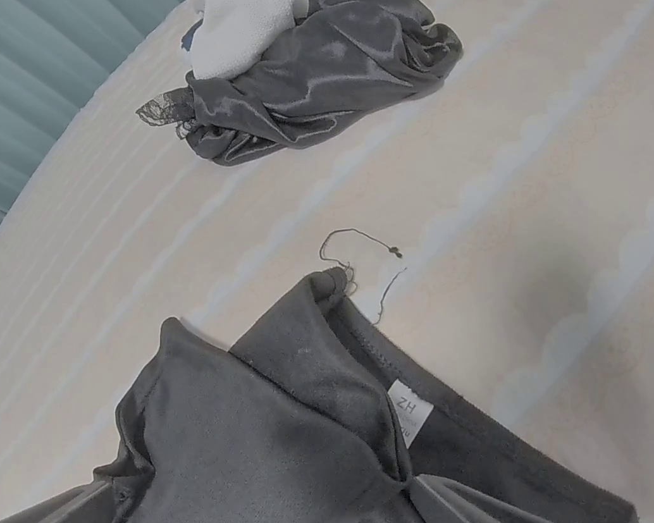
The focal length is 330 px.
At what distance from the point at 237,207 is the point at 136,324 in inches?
4.82

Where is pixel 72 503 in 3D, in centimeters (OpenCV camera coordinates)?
(-6.2, 5.9, 5.1)

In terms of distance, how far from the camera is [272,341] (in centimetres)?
15.4

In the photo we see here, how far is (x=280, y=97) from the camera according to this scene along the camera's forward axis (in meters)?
0.230

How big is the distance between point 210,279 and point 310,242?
0.075 meters

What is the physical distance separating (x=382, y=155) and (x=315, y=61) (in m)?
0.081

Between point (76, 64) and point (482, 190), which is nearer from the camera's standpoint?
point (482, 190)

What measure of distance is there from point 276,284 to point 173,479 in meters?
0.128

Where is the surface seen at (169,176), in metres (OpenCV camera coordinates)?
(-0.157, -0.092, 0.311)

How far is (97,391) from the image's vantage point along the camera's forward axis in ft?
0.697

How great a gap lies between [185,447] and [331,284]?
12.0 cm

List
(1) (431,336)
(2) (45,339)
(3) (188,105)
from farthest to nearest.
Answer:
(2) (45,339)
(3) (188,105)
(1) (431,336)

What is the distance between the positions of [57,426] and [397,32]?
1.378 feet

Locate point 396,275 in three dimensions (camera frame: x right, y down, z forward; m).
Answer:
(0.034, 0.006, 0.165)

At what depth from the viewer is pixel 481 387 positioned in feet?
0.416

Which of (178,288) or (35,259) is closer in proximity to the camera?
(178,288)

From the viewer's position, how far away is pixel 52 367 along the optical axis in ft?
0.860

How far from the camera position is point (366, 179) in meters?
0.202

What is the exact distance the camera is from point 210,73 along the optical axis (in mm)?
246

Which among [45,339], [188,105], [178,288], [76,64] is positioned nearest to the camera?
[178,288]

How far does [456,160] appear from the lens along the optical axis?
7.23 inches

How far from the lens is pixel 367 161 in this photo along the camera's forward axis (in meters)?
0.208

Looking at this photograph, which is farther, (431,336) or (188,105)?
(188,105)
